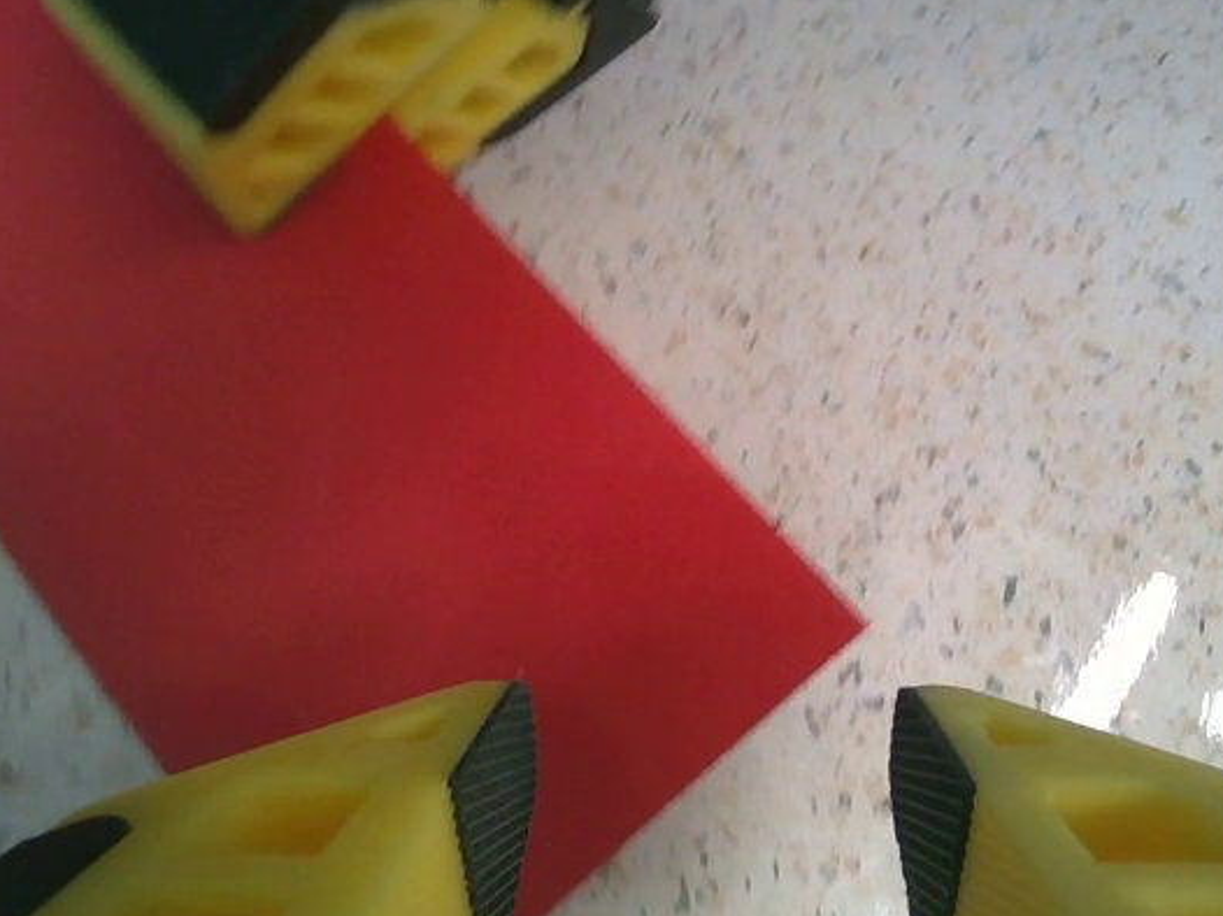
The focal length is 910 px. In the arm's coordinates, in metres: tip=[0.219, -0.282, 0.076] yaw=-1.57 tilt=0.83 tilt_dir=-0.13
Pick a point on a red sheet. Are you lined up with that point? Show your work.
Red sheet: pixel (315, 475)
Going straight down, the gripper lands at: (680, 730)
Error right in the picture ≈ -0.055 m
Error up in the picture ≈ 0.035 m
Picture right, in the arm's axes = (cos(yaw), sin(yaw)) = (cos(-1.57), sin(-1.57)) = (0.001, -1.000)
Picture up, in the arm's axes = (-sin(yaw), cos(yaw)) = (1.000, 0.001)
Move = error right · picture right + error up · picture up = -0.055 · (0.001, -1.000) + 0.035 · (1.000, 0.001) = (0.035, 0.055) m
Goal = tip + move = (0.219, -0.282) + (0.035, 0.055) = (0.254, -0.227) m
Distance to move = √(0.035² + 0.055²) = 0.065 m
Lined up (within 0.02 m)? 0.065 ≥ 0.02, so no
